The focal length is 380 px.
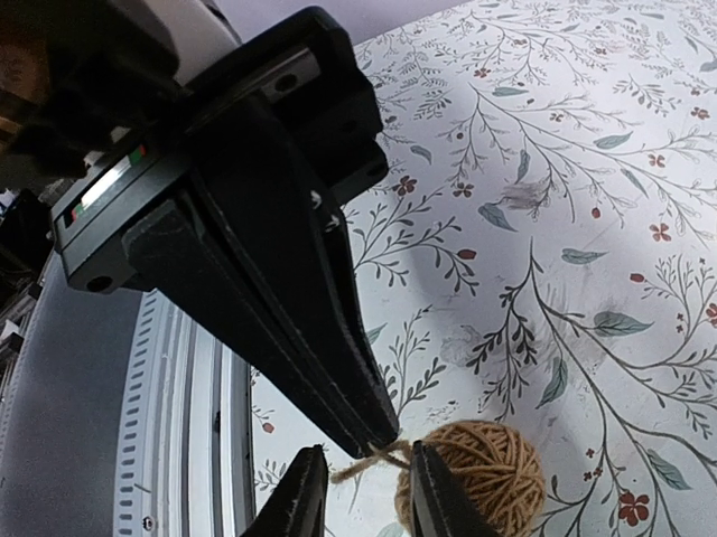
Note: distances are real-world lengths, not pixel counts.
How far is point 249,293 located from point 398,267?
0.534 feet

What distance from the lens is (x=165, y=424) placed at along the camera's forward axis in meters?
0.24

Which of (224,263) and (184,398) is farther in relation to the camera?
(184,398)

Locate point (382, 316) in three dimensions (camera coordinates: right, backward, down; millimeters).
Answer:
(13, -221, 29)

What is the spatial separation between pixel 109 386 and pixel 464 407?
30.8 cm

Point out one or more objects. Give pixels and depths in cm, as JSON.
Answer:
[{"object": "twine ball", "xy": [482, 477], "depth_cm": 10.0}]

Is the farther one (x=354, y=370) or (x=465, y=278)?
(x=465, y=278)

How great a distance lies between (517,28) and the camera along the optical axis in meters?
0.36

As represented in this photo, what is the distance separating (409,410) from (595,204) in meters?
0.16

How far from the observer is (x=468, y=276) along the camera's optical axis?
211 millimetres

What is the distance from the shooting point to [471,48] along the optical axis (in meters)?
0.36

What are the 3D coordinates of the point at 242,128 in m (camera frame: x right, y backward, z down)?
(-0.026, -0.079, -0.031)

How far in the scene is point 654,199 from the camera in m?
0.18

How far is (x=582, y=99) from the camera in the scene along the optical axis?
0.25 metres

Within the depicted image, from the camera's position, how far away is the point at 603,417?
0.14 metres

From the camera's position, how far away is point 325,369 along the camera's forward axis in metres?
0.08

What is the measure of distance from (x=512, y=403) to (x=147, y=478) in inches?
9.69

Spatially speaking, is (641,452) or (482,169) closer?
(641,452)
